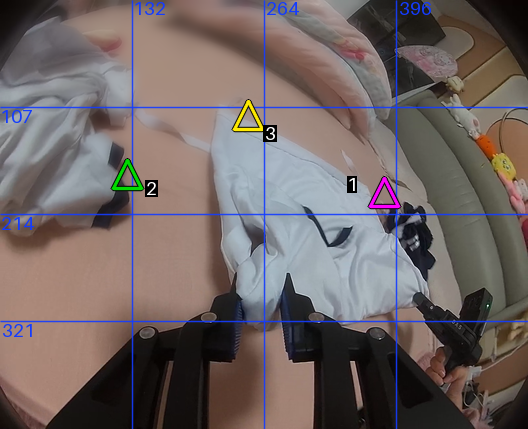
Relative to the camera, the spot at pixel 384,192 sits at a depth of 22.7 inches.
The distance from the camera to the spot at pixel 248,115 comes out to 12.7 inches.
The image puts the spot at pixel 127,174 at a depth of 6.6 inches.
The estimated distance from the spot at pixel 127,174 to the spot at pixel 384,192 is 26.9 inches.
